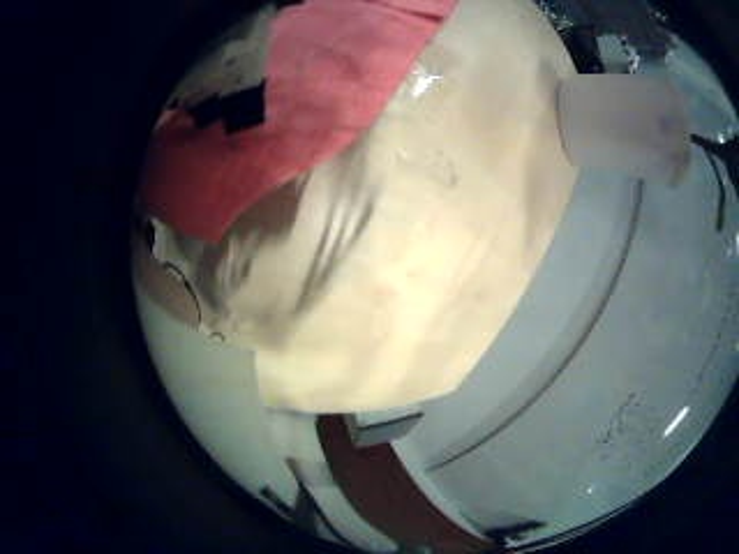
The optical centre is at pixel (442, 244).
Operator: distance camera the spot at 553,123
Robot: It's about 0.199 m away.
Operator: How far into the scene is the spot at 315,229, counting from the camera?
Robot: Roughly 0.100 m.
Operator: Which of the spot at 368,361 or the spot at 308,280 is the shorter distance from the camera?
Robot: The spot at 308,280, it seems.
